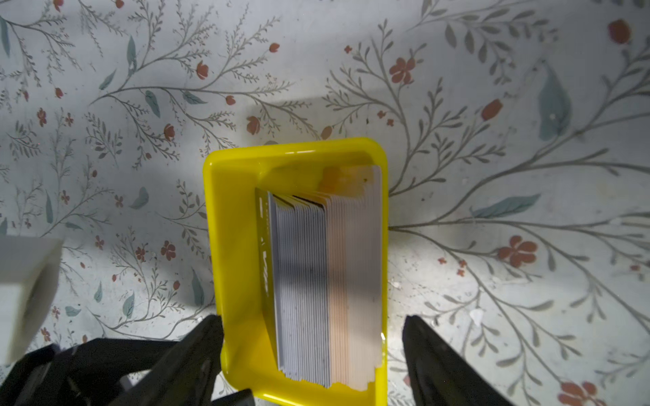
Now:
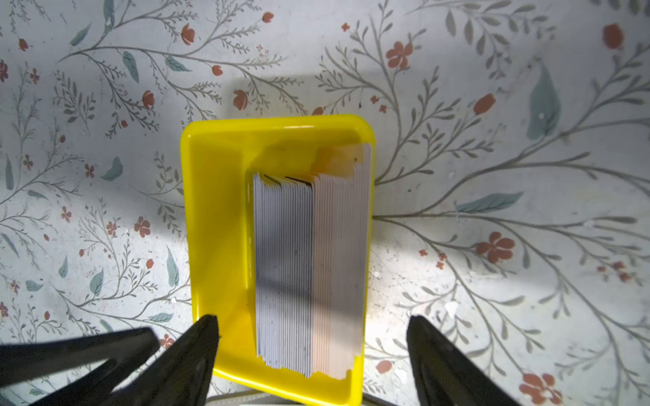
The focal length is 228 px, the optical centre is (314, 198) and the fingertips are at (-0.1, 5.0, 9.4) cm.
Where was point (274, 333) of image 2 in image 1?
[292, 346]
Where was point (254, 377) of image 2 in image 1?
[275, 391]
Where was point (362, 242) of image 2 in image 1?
[376, 258]
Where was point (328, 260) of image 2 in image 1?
[343, 275]
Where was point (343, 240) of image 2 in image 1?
[357, 257]
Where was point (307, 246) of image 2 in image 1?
[322, 264]
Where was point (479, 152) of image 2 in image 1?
[491, 157]
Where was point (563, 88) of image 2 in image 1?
[572, 87]
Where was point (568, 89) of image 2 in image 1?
[578, 88]
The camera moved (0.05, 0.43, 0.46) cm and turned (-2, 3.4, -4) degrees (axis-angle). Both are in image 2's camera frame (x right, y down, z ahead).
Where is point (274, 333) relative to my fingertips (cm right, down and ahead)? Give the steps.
Match in image 1: (292, 346)
Lens distortion: small
With the camera's turn undone = (292, 346) rotated by (2, -3.4, 4) degrees = (269, 334)
Shift in x = 269 - 274 = -5 px, too small to triangulate
Estimated depth ≈ 11.1 cm
Right of the camera ≈ -1.9 cm
Down from the camera ≈ 6.2 cm
From the fingertips = (right, down, depth) - fingertips = (-1.9, 6.2, 11.1) - (-0.1, 5.0, 9.4) = (-1.8, 1.2, 1.7) cm
Would closing now pinch that exact spot? maybe
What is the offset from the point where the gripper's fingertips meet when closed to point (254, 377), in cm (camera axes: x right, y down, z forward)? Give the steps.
Match in image 1: (275, 391)
Lens distortion: small
With the camera's turn undone = (275, 391) rotated by (2, -3.4, 4) degrees = (249, 377)
Shift in x = 249 - 254 = -5 px, too small to triangulate
Estimated depth ≈ 12.4 cm
Right of the camera ≈ -3.2 cm
Down from the camera ≈ 9.2 cm
From the fingertips = (right, down, depth) - fingertips = (-3.2, 9.2, 12.4) - (-0.1, 5.0, 9.4) = (-3.1, 4.2, 3.0) cm
Would closing now pinch that exact spot? no
